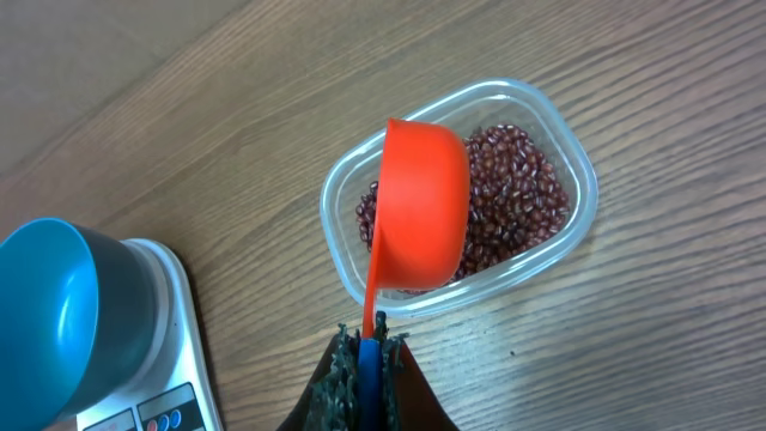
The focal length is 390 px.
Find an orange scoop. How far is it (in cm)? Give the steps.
Location: (424, 183)
Endpoints: (375, 227), (463, 238)
Apparent size = sqrt((463 - 375)^2 + (238 - 227)^2) = 89 px
Real size ≈ 2.7 cm
Distance = focal length * real size / apparent size = 390 * 2.7 / 89 = 11.8 cm
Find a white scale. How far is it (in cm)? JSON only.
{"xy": [163, 401], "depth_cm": 34.1}
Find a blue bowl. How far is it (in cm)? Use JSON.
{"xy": [78, 313], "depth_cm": 37.5}
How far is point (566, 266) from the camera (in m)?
0.27
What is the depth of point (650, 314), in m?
0.24
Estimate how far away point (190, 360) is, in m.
0.34
